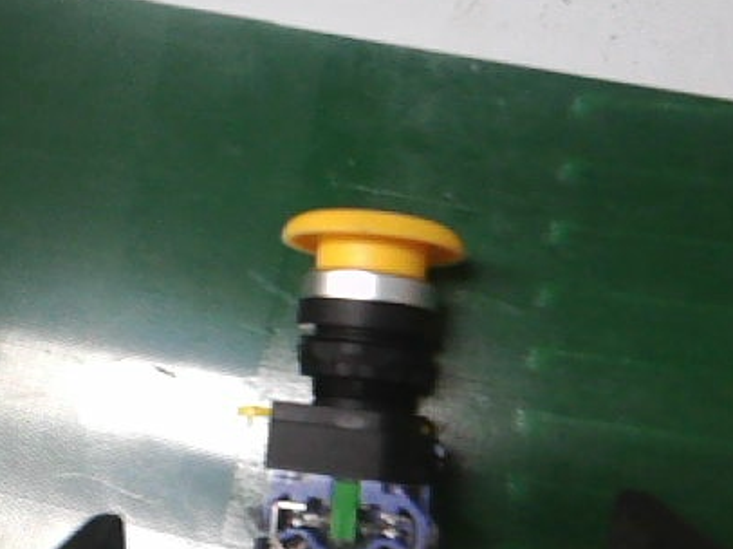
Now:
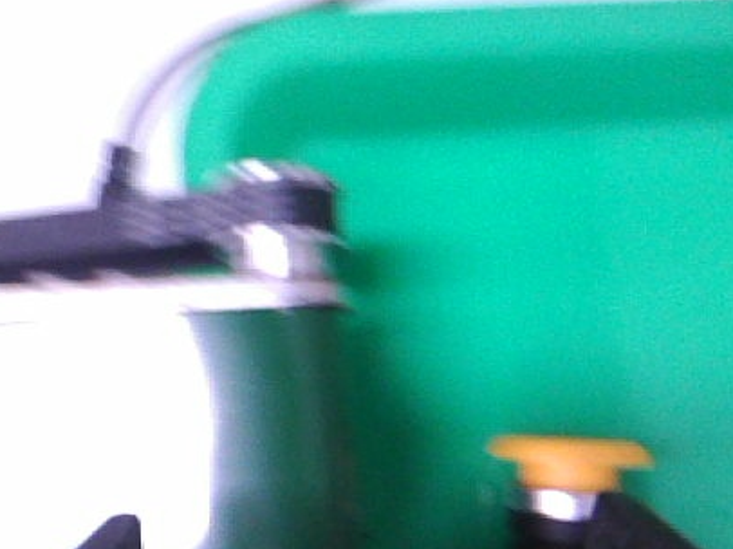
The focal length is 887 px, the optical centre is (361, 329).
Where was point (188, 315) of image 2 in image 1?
out of view
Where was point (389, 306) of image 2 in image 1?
out of view
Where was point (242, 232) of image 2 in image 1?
out of view
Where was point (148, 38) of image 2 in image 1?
out of view
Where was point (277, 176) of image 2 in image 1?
out of view
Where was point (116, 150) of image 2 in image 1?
out of view
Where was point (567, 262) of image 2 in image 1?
out of view
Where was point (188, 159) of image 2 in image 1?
out of view
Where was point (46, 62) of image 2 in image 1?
out of view
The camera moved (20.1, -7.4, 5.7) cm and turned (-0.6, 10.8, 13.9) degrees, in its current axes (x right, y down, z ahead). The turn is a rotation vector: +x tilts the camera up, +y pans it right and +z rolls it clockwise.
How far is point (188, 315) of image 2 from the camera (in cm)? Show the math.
In image 1: out of view, so can't triangulate
Depth ≈ 17.4 cm
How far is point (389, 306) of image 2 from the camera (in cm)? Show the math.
In image 1: out of view, so can't triangulate
Depth ≈ 24.5 cm
